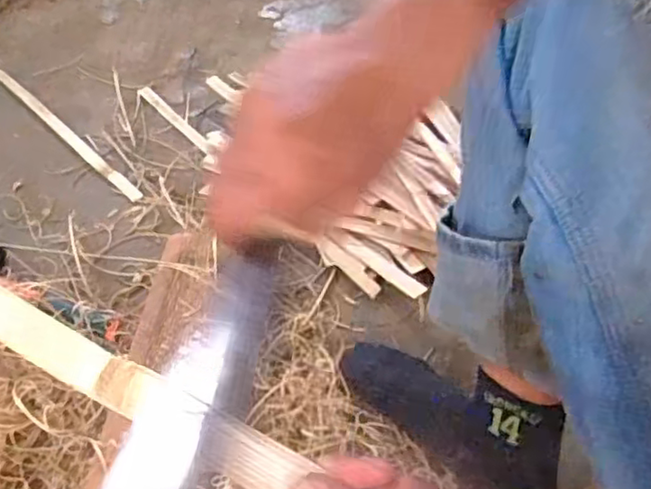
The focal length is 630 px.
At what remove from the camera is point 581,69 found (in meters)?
0.43

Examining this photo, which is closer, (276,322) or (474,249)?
(474,249)

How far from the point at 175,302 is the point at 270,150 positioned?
1.427 ft

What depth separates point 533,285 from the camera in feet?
1.49

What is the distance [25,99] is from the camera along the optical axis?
960 millimetres

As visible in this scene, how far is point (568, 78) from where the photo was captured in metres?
0.43

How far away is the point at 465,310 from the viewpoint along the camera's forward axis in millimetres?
544

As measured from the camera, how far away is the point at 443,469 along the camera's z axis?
640mm

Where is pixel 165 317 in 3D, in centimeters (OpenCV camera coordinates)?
(-17.9, 8.0, 67.3)

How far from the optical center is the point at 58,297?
69.3cm

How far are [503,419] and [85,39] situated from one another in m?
1.17

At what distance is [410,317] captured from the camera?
78.8cm

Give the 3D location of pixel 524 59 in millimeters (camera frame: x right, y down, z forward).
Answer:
(121, -118, 436)

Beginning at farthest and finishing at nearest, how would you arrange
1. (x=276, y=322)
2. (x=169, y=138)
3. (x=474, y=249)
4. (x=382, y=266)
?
(x=169, y=138)
(x=382, y=266)
(x=276, y=322)
(x=474, y=249)

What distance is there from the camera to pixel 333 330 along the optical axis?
745 mm

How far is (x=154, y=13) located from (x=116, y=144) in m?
0.45

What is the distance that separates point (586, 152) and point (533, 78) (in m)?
0.06

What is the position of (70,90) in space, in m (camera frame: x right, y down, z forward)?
(-0.430, -0.259, 1.001)

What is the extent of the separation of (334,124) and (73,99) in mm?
831

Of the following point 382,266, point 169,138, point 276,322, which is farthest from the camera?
point 169,138

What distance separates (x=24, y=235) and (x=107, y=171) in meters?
0.16
